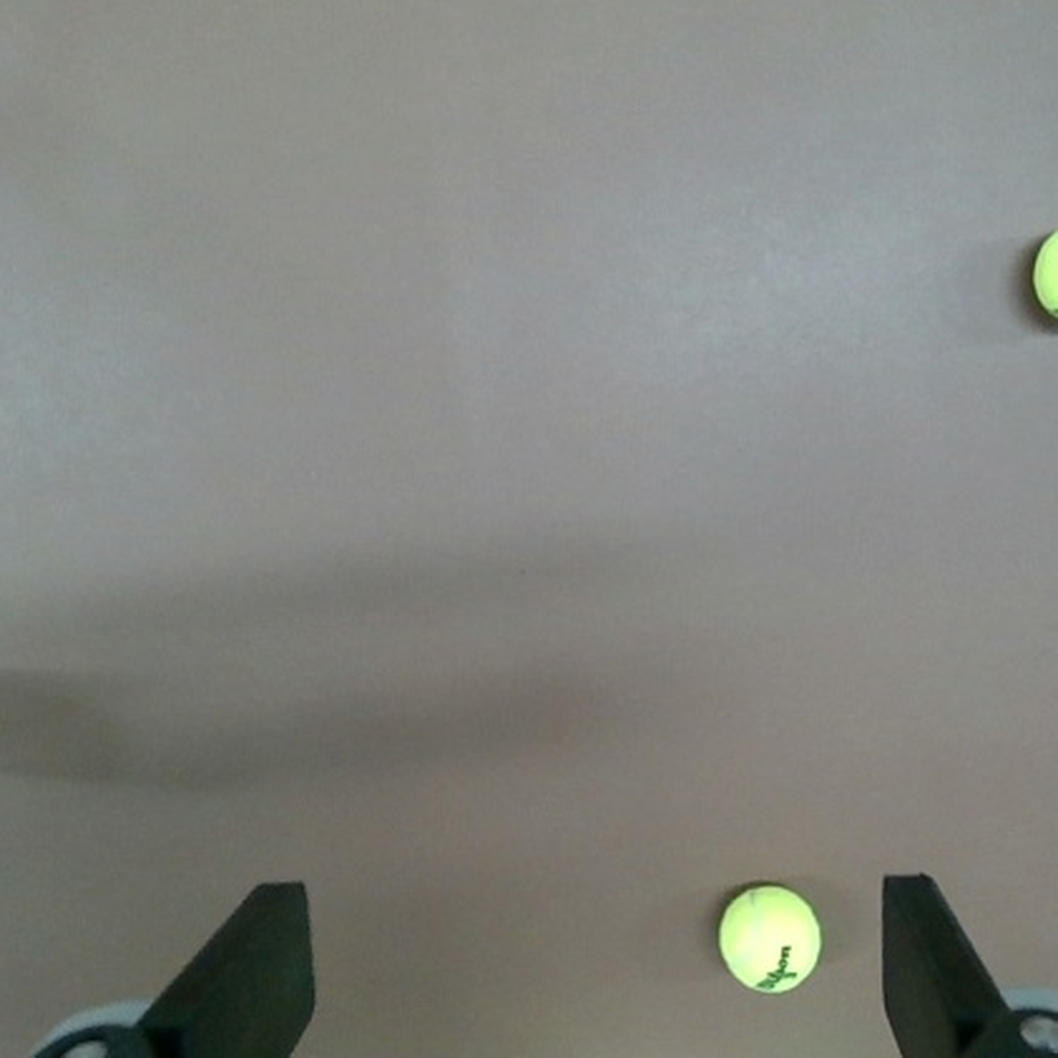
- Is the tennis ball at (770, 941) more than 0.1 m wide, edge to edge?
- no
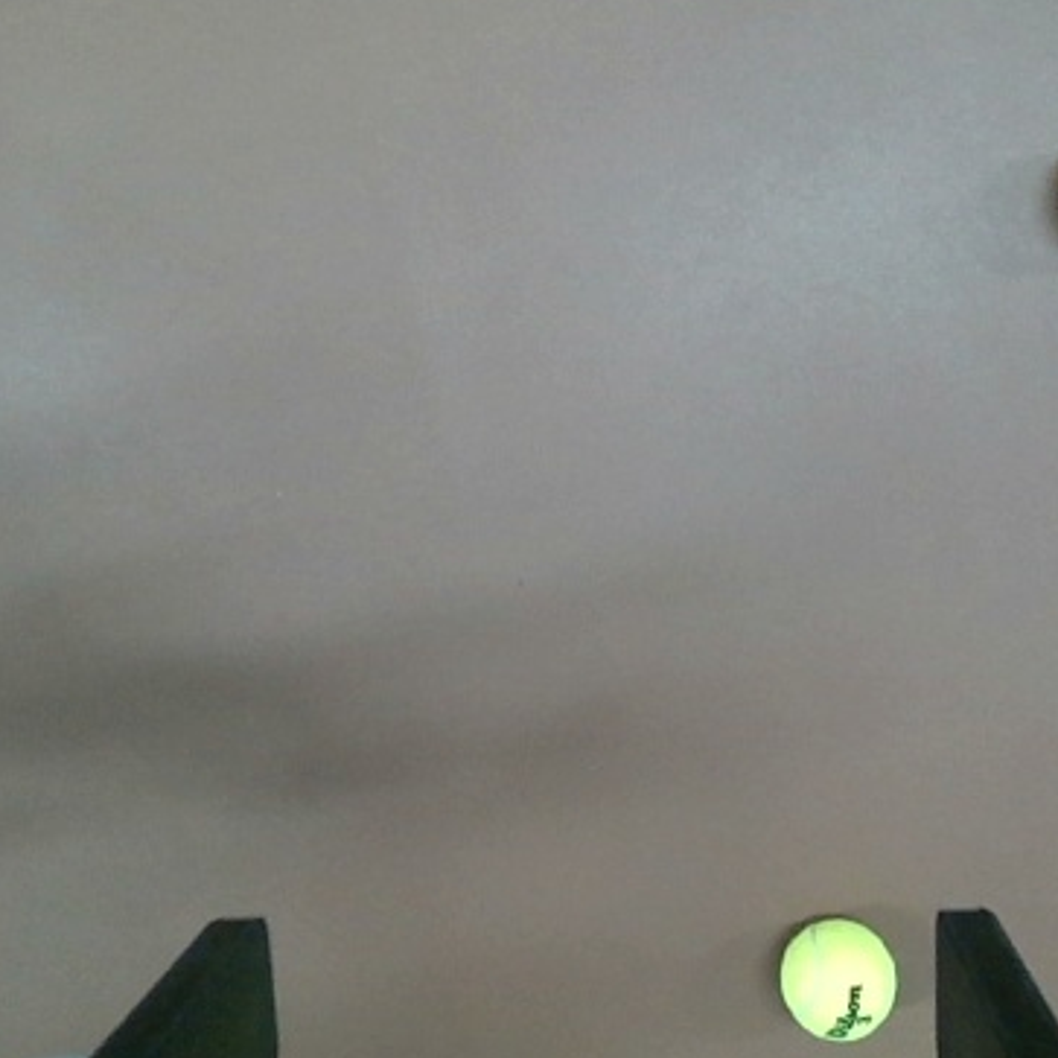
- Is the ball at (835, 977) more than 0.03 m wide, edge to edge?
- yes
